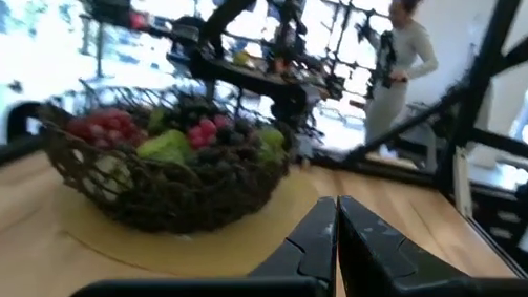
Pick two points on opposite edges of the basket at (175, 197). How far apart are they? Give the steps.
Real size ≈ 25.5 cm
Opposite edges: (50, 158), (289, 163)
Apparent size = √((289 − 50)² + (163 − 158)²) = 239 px
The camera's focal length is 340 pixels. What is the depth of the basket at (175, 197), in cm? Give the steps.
Distance from the camera = focal length × real size ÷ apparent size = 340 × 25.5 ÷ 239 = 36.3 cm
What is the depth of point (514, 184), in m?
0.886
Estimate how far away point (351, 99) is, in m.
3.074
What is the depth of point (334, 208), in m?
0.095
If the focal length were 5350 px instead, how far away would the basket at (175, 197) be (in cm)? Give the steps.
Distance from the camera = focal length × real size ÷ apparent size = 5350 × 25.5 ÷ 239 = 570.8 cm
